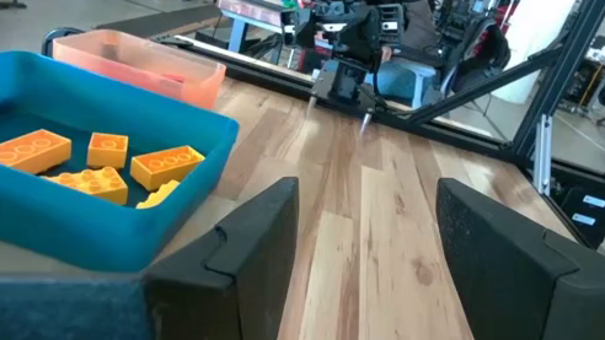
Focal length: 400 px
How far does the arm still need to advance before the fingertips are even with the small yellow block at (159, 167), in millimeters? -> ~239 millimeters
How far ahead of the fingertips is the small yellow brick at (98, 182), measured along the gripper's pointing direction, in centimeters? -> ~20 centimeters
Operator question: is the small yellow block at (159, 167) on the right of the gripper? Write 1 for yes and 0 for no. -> 0
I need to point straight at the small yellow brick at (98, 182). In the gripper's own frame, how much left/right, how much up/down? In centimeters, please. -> left 21 centimeters and down 10 centimeters
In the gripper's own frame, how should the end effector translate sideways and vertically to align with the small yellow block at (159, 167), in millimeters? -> left 178 millimeters and down 105 millimeters
